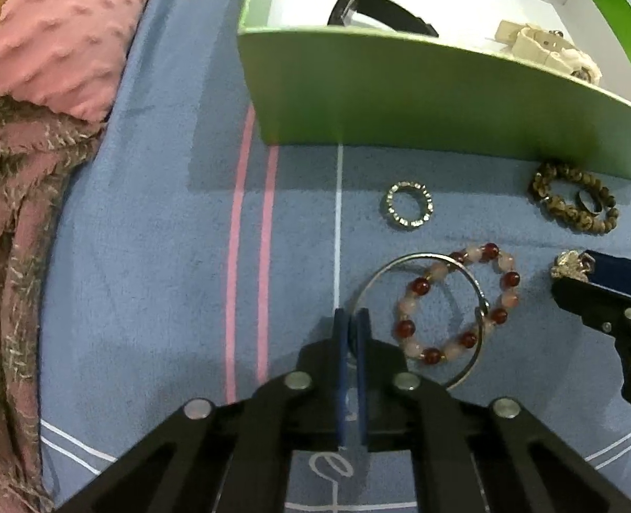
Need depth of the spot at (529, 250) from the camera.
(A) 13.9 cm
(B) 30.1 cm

A

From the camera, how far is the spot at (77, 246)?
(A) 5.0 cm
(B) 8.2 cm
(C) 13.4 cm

C

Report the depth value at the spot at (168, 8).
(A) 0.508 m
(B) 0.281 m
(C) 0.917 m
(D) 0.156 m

D

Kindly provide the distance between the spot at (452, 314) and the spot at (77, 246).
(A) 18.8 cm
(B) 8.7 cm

A

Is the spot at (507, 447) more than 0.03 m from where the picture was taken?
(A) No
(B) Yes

B

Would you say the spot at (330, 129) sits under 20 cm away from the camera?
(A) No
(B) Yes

B

